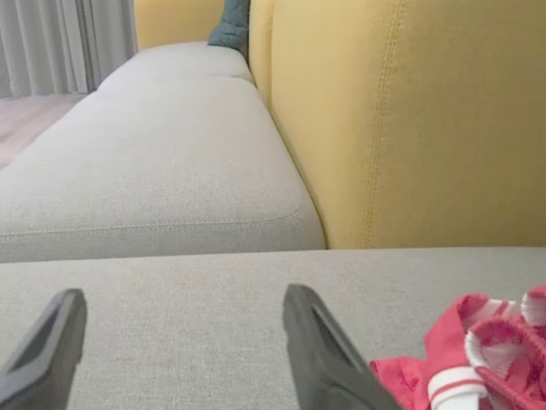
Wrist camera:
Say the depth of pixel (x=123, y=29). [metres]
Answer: 3.573 metres.
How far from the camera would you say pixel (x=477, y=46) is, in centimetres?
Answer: 54.1 centimetres.
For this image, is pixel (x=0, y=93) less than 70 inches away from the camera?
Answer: Nope.
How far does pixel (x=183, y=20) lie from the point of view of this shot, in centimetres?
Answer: 270.8 centimetres.
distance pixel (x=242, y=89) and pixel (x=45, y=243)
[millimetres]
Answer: 905 millimetres.
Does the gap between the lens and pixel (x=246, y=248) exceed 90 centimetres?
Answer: Nope.
